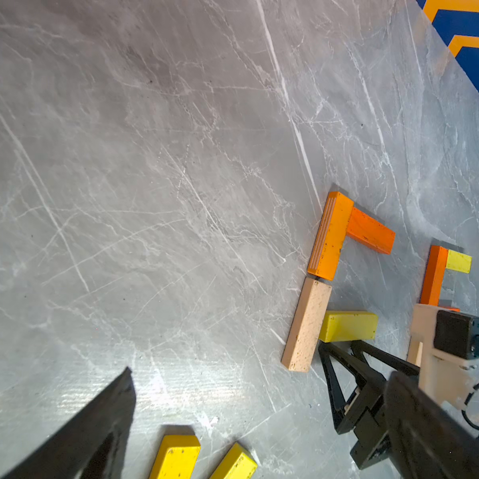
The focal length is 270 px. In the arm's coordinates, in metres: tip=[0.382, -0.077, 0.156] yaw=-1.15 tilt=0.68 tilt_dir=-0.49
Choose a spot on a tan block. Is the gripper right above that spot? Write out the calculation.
Tan block: at (306, 323)
Going straight down, the gripper lands at: (167, 292)
Gap right in the picture ~ 0.135 m
Gap up in the picture ~ -0.047 m
Picture right, in the arm's axes = (cos(yaw), sin(yaw)) = (cos(-1.15), sin(-1.15)) = (0.408, -0.913)
Picture up, in the arm's axes = (-sin(yaw), cos(yaw)) = (0.913, 0.408)
Move = gap right * picture right + gap up * picture up = 0.135 * (0.408, -0.913) + (-0.047) * (0.913, 0.408) = (0.012, -0.142) m
Goal = tip + move = (0.382, -0.077) + (0.012, -0.142) = (0.394, -0.219) m
Length of the move = sqrt(0.012**2 + (-0.142)**2) = 0.143 m
Lined up (within 0.02 m)? 0.143 >= 0.02, so no
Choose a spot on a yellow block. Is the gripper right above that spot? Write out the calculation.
Yellow block: at (348, 327)
Going straight down, the gripper lands at: (167, 292)
Gap right in the picture ~ 0.200 m
Gap up in the picture ~ -0.065 m
Picture right, in the arm's axes = (cos(yaw), sin(yaw)) = (cos(-1.15), sin(-1.15)) = (0.408, -0.913)
Picture up, in the arm's axes = (-sin(yaw), cos(yaw)) = (0.913, 0.408)
Move = gap right * picture right + gap up * picture up = 0.200 * (0.408, -0.913) + (-0.065) * (0.913, 0.408) = (0.022, -0.209) m
Goal = tip + move = (0.382, -0.077) + (0.022, -0.209) = (0.404, -0.286) m
Length of the move = sqrt(0.022**2 + (-0.209)**2) = 0.210 m
Lined up (within 0.02 m)? 0.210 >= 0.02, so no
